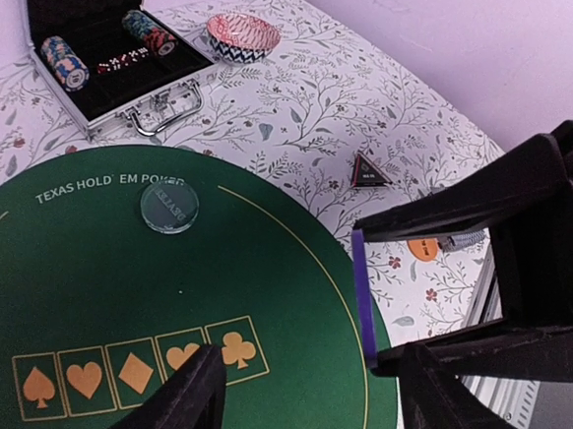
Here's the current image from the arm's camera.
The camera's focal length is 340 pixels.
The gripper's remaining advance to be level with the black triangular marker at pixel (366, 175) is fourteen inches.
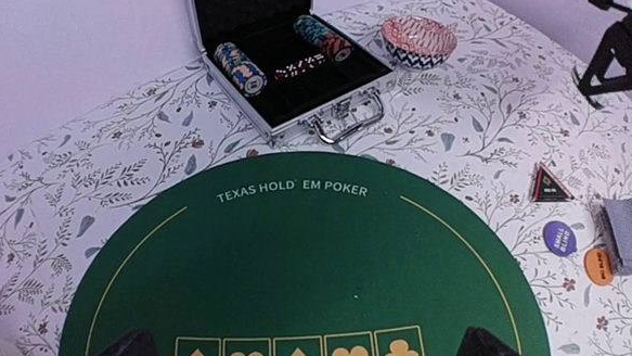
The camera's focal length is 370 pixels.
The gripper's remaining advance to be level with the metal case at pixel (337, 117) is fifteen inches.
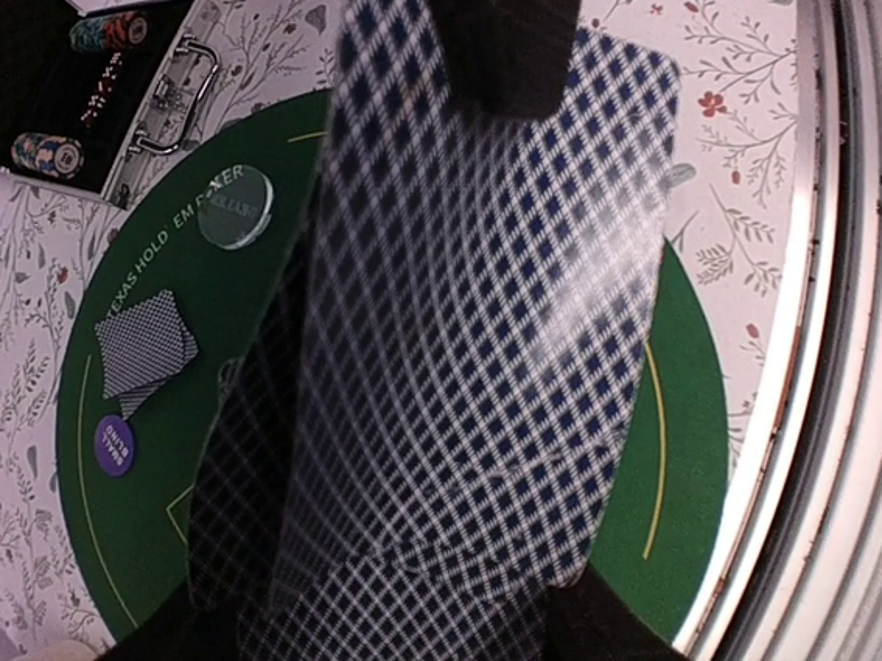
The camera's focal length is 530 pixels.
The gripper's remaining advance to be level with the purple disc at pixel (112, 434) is eight inches.
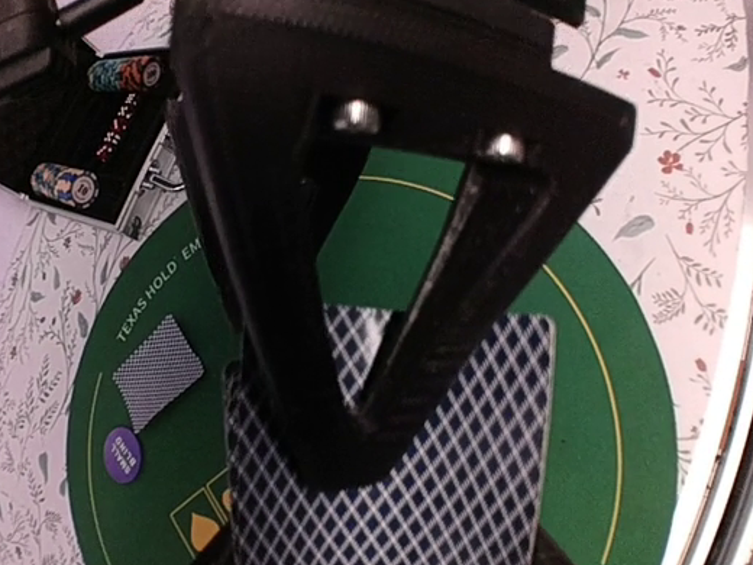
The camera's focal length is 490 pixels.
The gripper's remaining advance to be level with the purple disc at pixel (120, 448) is eight inches.
